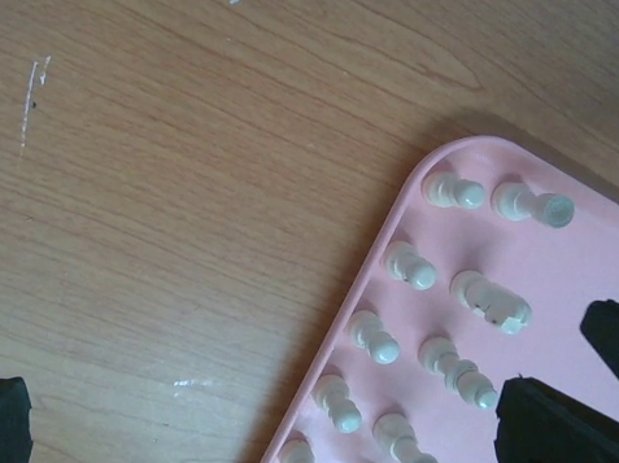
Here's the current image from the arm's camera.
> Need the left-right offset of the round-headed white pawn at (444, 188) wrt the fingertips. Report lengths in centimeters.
Right: 7.2 cm.
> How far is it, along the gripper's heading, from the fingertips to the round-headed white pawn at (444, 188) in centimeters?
11.9 cm.
